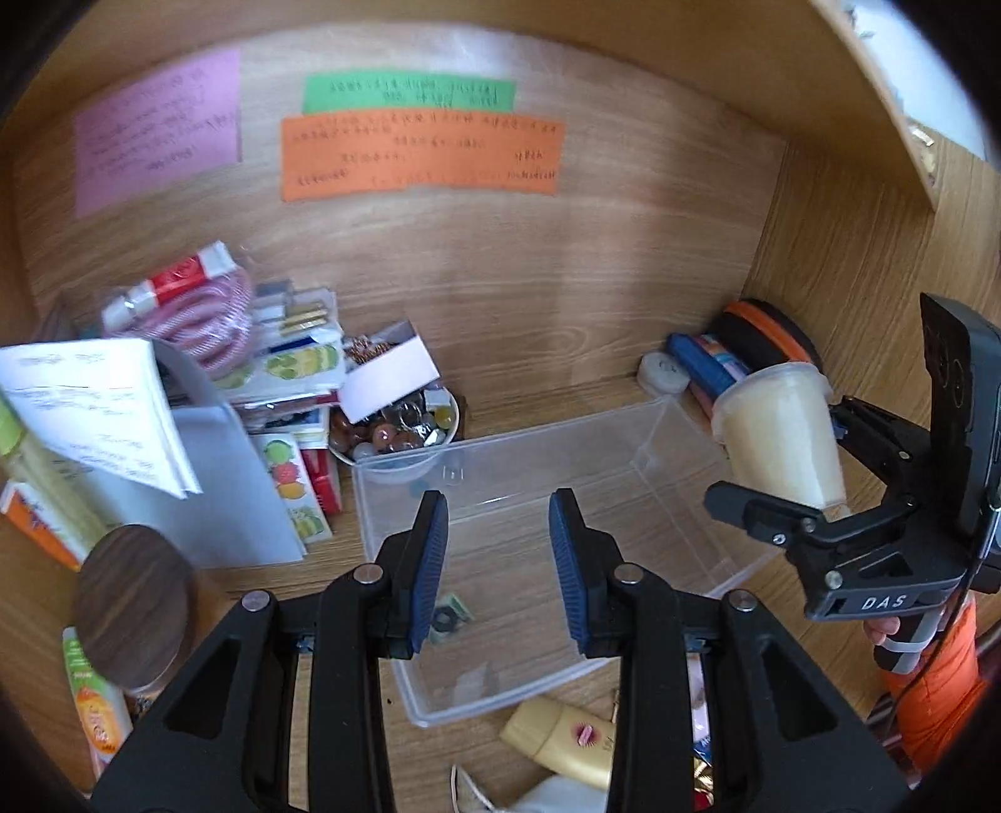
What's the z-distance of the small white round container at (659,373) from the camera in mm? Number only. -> 424
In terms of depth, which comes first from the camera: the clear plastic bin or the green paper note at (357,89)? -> green paper note
